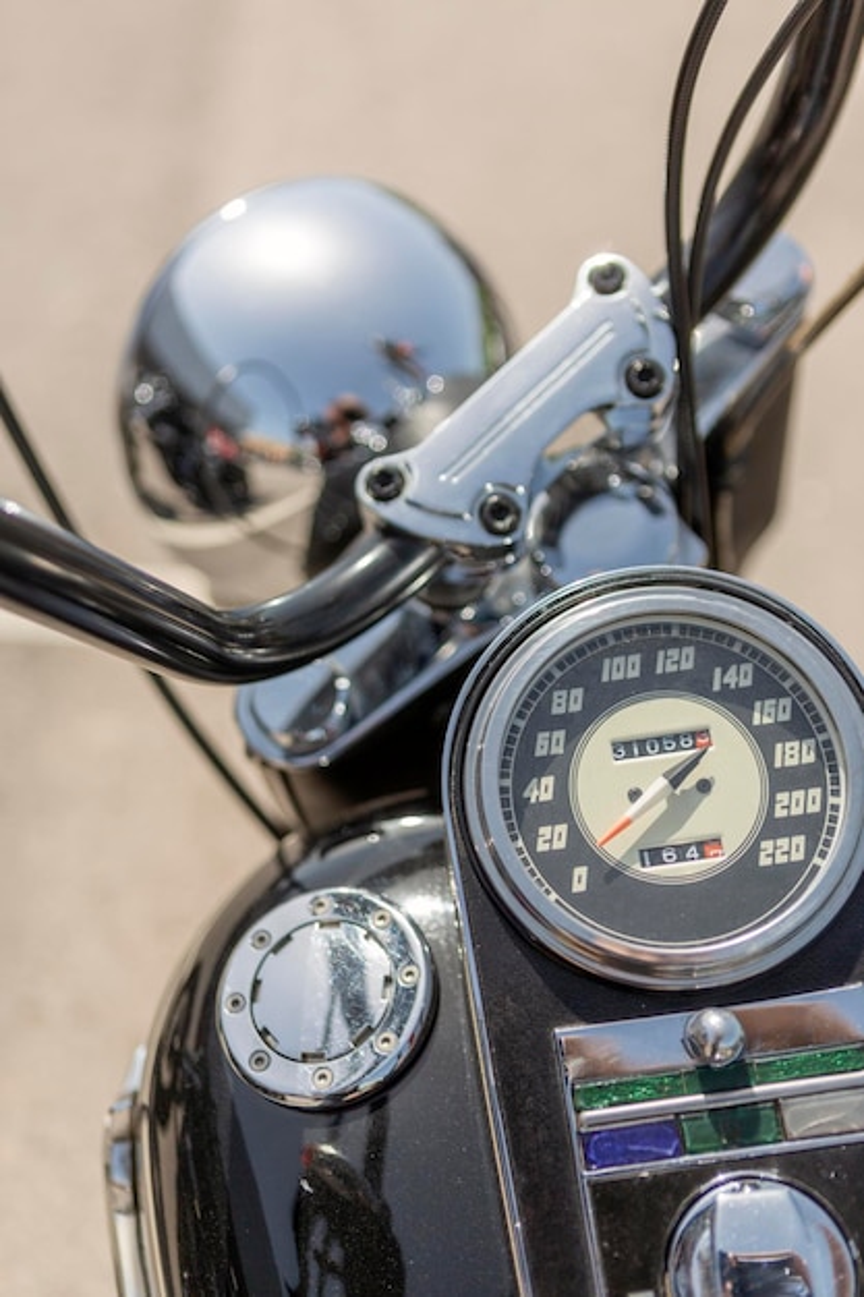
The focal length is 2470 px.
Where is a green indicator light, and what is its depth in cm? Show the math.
Position in the image: (630, 1090)
Edges: (574, 1099), (684, 1082)
Apparent size = sqrt((684 - 574)^2 + (1099 - 1082)^2) = 111 px
Real size: about 3.6 cm
Depth = focal length * real size / apparent size = 2470 * 3.6 / 111 = 80.1 cm
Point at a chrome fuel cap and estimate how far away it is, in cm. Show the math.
Position in the image: (326, 997)
Edges: (247, 1080), (405, 914)
Apparent size = sqrt((405 - 247)^2 + (1080 - 914)^2) = 229 px
Real size: about 8.0 cm
Depth = focal length * real size / apparent size = 2470 * 8.0 / 229 = 86.3 cm
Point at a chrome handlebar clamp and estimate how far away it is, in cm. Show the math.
Position in the image: (533, 415)
Edges: (405, 531), (661, 307)
Apparent size = sqrt((661 - 405)^2 + (531 - 307)^2) = 340 px
Real size: about 12.5 cm
Depth = focal length * real size / apparent size = 2470 * 12.5 / 340 = 90.8 cm
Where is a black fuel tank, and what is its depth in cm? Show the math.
Position in the image: (336, 1130)
Edges: (303, 1295), (357, 827)
Apparent size = sqrt((357 - 303)^2 + (1295 - 827)^2) = 471 px
Real size: about 16.5 cm
Depth = focal length * real size / apparent size = 2470 * 16.5 / 471 = 86.5 cm
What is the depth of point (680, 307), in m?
0.918
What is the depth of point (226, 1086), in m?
0.879
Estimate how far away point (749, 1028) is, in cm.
80.4
